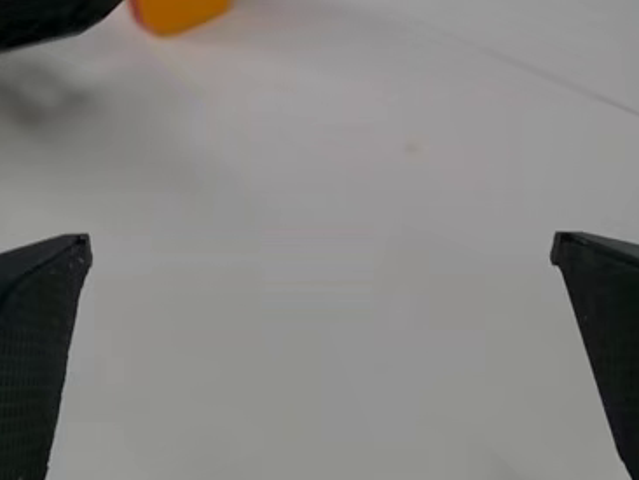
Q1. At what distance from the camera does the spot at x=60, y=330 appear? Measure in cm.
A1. 8.8 cm or so.

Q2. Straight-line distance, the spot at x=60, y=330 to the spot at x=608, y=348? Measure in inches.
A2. Best guess: 2.8 in.

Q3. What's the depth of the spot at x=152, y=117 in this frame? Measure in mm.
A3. I'd say 333 mm.

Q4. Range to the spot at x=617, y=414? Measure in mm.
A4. 91 mm, roughly.

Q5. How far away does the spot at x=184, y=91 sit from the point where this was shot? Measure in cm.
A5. I'd estimate 34.8 cm.

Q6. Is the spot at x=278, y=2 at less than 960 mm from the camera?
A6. Yes

